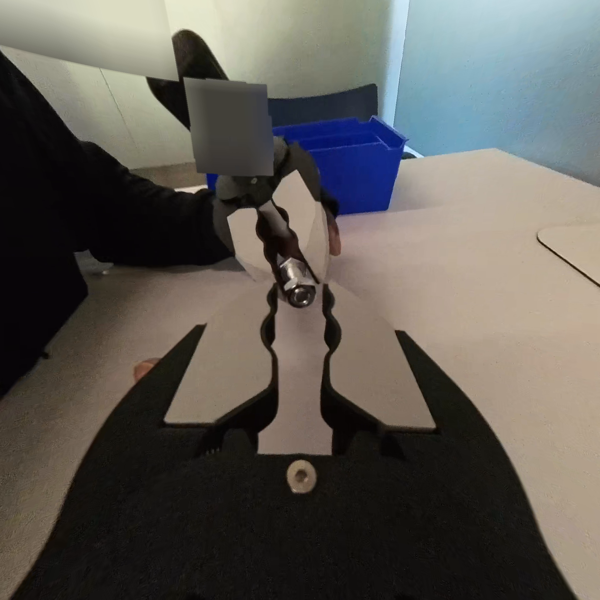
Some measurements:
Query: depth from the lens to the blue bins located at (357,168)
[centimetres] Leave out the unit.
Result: 35.0
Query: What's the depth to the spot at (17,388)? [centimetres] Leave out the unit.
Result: 22.6
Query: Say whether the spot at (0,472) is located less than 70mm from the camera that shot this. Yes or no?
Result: no
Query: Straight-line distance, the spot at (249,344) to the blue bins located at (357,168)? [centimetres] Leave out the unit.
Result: 34.5
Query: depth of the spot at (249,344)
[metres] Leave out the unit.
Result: 0.083
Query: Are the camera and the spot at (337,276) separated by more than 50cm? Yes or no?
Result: no
